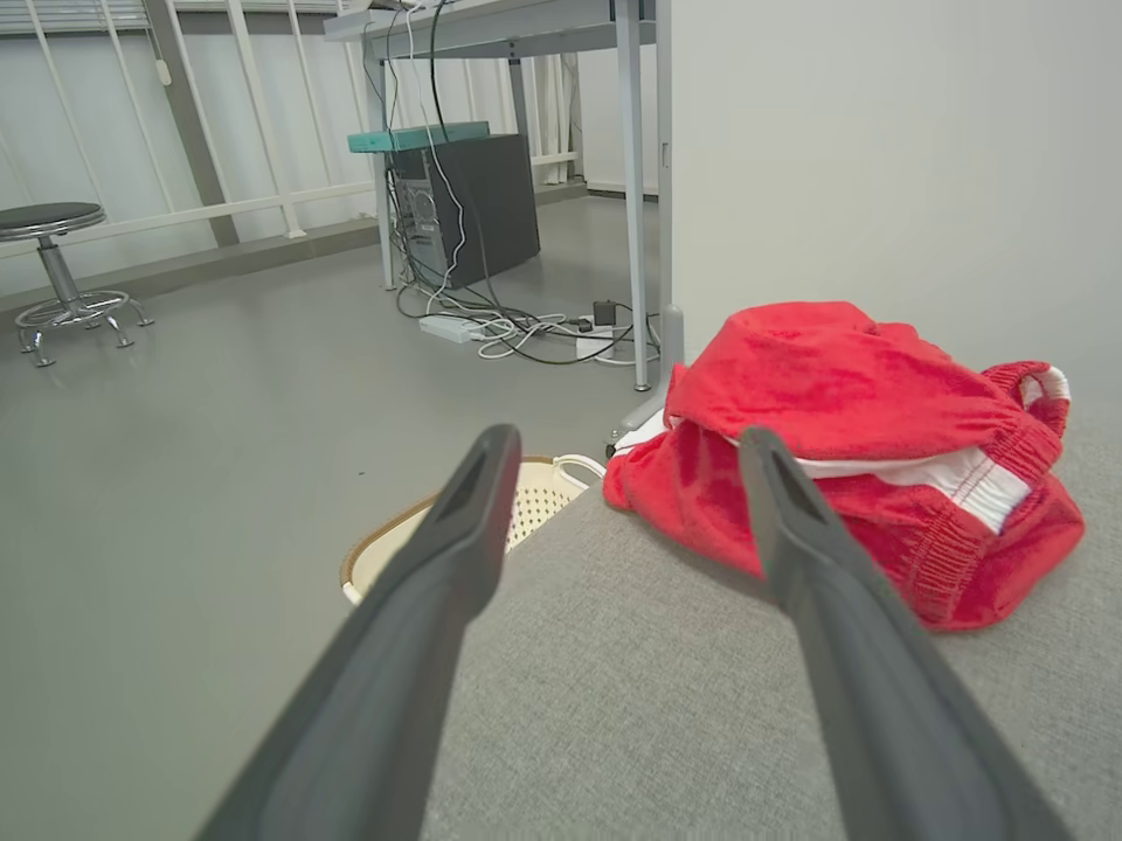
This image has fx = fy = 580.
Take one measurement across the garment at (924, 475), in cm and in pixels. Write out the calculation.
Actual size: about 19.8 cm
Edges: (668, 397), (1084, 525)
Size in the image = sqrt((1084 - 668)^2 + (525 - 397)^2) = 435 px
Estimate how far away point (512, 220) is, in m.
2.060
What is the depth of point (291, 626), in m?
0.789
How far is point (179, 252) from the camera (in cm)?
232.9
